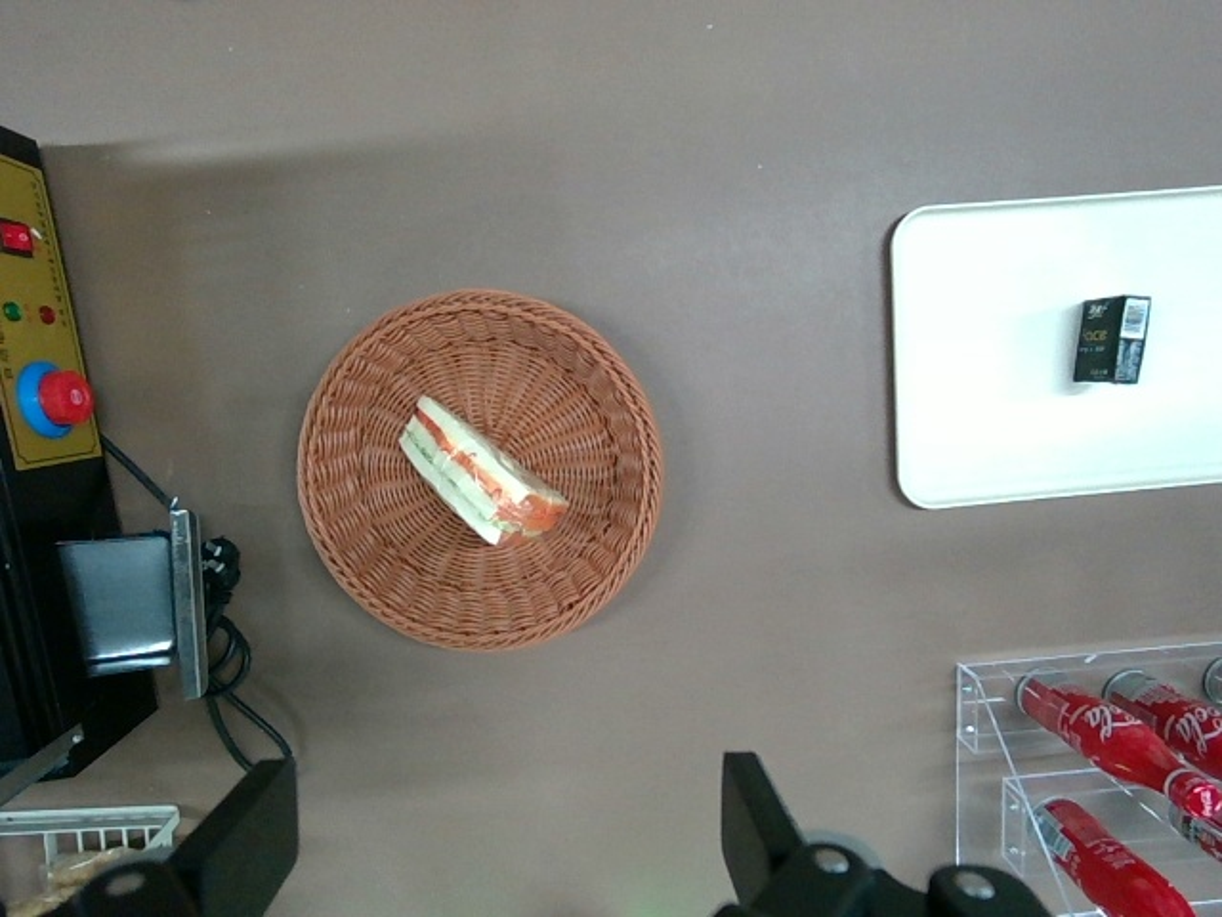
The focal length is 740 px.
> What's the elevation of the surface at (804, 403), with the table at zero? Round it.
0.00 meters.
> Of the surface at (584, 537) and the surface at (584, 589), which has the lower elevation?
The surface at (584, 537).
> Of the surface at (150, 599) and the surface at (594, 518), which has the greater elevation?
The surface at (150, 599).
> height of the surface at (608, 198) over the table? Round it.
0.00 meters.
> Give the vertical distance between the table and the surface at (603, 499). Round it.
0.02 meters.
